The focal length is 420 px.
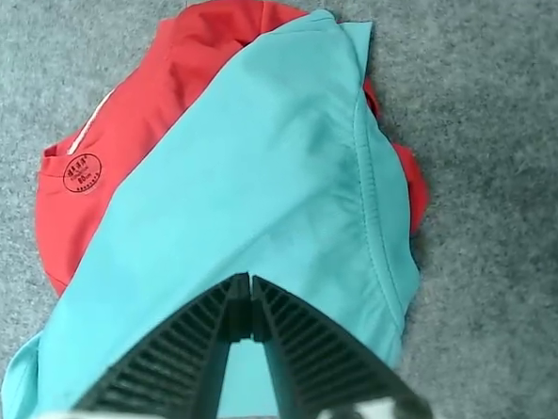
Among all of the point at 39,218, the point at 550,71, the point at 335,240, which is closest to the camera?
the point at 335,240

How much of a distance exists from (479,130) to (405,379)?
0.156 m

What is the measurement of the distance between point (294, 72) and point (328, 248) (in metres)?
0.095

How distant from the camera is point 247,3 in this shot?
0.873 feet

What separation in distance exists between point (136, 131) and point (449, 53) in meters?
0.192

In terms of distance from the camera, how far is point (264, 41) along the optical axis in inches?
9.15

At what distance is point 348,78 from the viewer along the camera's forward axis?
0.768ft

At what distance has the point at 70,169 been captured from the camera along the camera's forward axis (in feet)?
0.909

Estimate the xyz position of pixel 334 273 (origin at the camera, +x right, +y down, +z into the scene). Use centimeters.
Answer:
(2.8, 3.2, 21.4)

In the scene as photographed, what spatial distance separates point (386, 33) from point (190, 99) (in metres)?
0.127

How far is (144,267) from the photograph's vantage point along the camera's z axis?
0.230m

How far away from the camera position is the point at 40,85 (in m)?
0.305

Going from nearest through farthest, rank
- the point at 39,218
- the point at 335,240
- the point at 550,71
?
the point at 335,240 → the point at 550,71 → the point at 39,218

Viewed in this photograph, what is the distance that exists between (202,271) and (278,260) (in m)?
0.039

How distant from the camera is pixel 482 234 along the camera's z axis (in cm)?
25.4

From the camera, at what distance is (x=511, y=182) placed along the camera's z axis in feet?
0.827

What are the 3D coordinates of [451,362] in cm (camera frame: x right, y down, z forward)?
(10.3, 9.2, 25.5)

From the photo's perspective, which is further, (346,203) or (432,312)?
(432,312)

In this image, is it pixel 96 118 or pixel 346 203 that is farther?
pixel 96 118

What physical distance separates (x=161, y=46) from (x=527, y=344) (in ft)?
0.905

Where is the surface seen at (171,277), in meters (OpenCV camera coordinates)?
(-0.056, 0.035, 0.221)

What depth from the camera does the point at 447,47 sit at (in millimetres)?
259

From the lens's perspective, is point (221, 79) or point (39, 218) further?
point (39, 218)
